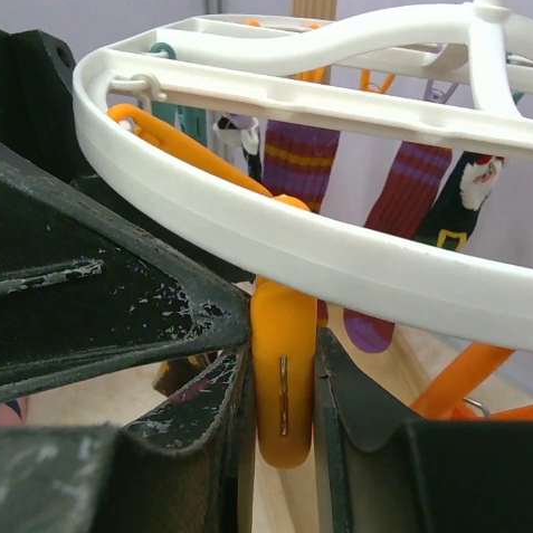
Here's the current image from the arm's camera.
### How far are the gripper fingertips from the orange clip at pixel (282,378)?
about 3.6 centimeters

